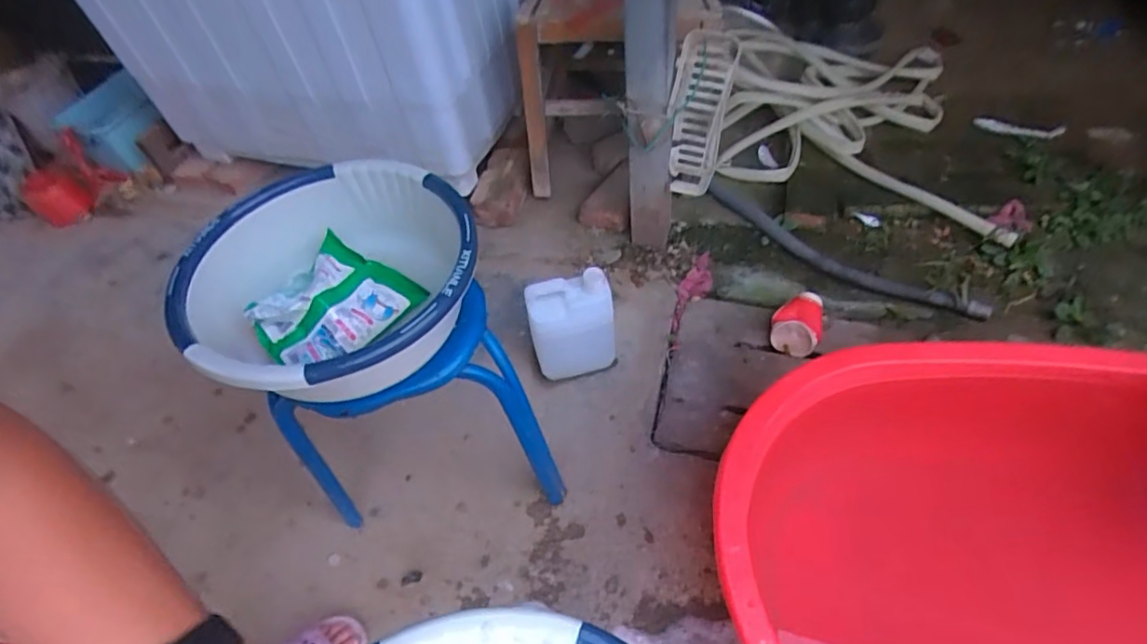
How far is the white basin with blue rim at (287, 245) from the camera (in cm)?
74.0
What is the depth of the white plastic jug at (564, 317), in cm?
114.5
